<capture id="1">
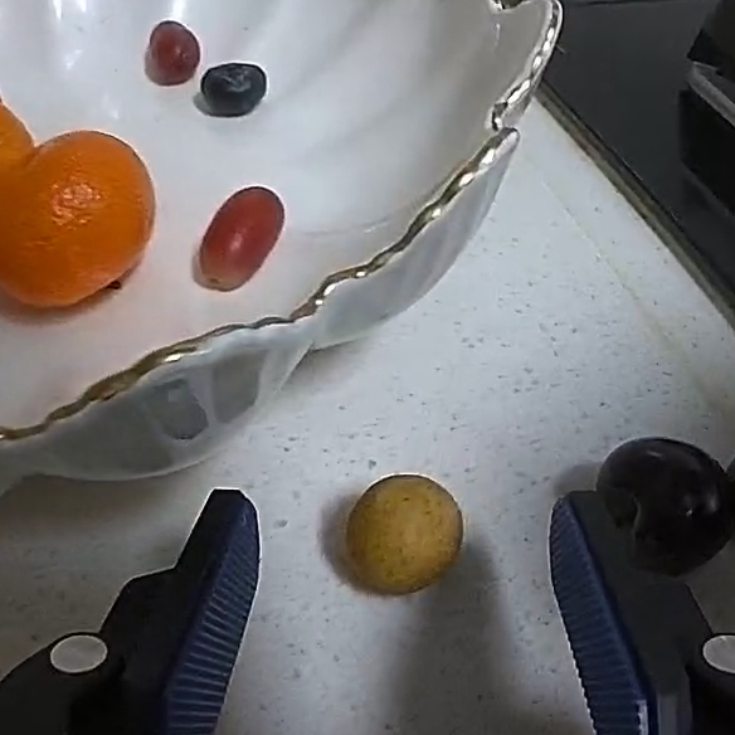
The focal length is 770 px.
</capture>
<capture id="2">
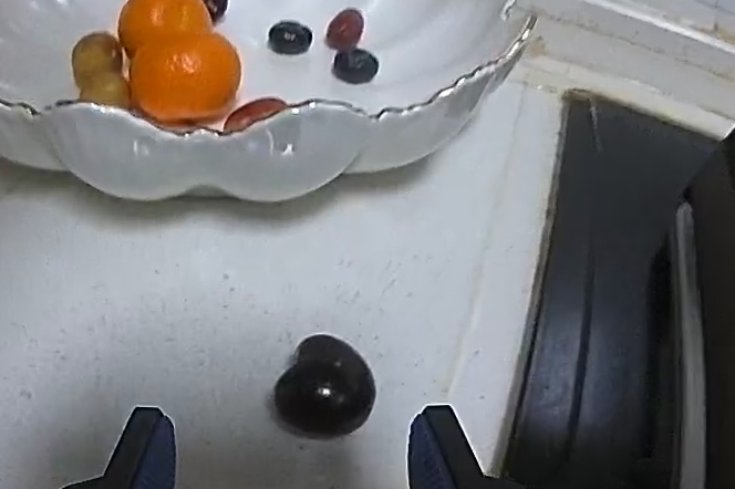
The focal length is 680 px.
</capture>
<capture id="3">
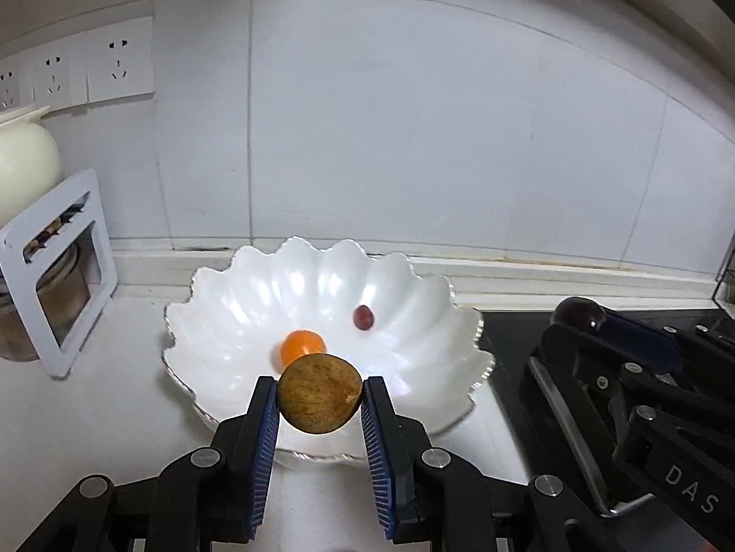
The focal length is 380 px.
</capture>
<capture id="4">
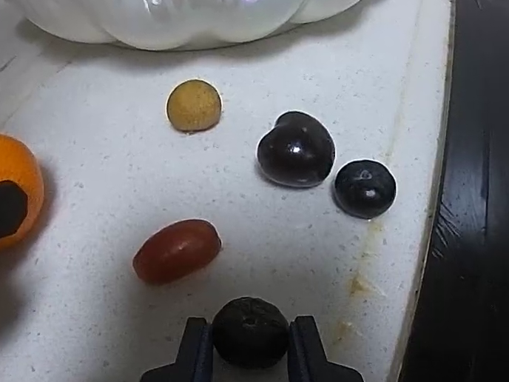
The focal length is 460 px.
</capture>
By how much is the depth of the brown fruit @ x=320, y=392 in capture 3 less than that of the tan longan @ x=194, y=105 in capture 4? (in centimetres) 7.6 centimeters
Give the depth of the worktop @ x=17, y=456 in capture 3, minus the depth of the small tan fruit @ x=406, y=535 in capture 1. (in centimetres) 9.8 centimeters
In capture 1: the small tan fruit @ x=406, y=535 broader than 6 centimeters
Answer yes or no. no
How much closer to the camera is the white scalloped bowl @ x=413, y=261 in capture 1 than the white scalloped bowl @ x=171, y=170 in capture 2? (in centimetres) 7.9 centimeters
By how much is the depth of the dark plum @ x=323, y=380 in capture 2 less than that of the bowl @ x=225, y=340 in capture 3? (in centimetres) 17.5 centimeters
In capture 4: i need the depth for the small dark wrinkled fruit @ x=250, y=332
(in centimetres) 12.3 centimeters
